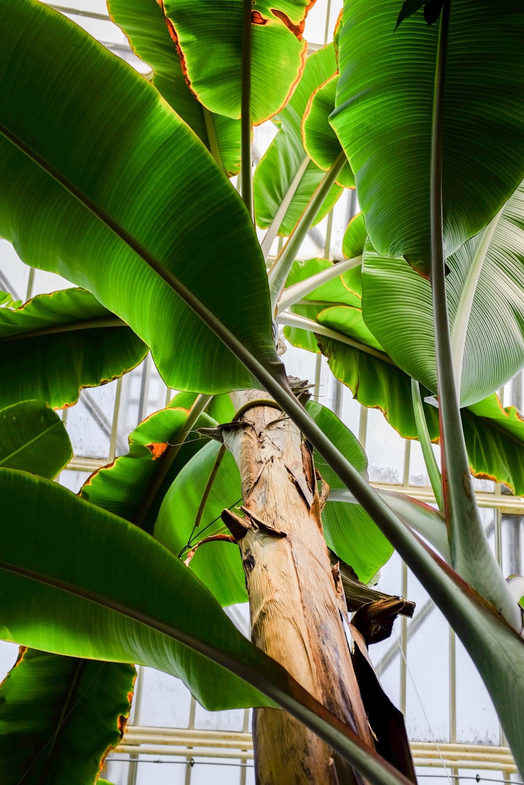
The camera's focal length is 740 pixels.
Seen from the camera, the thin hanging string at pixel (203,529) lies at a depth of 2.5 metres.
